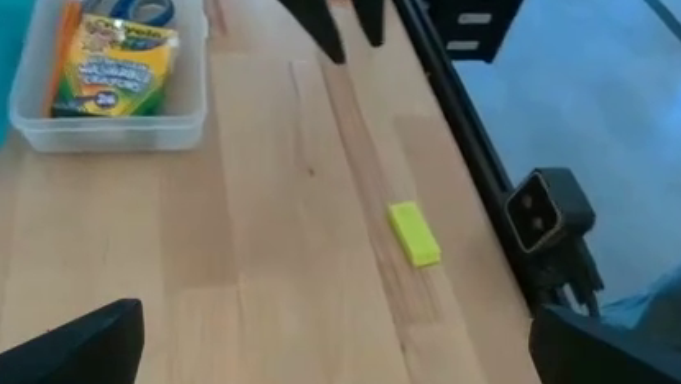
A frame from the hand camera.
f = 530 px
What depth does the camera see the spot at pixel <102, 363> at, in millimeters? about 83 millimeters
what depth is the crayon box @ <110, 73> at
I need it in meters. about 0.375 meters
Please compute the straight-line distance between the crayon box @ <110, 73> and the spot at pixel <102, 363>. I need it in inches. about 13.3 inches
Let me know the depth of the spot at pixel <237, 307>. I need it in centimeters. about 32.0 centimeters
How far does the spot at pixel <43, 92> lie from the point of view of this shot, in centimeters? about 38.3 centimeters
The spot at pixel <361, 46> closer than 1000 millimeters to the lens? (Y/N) Y
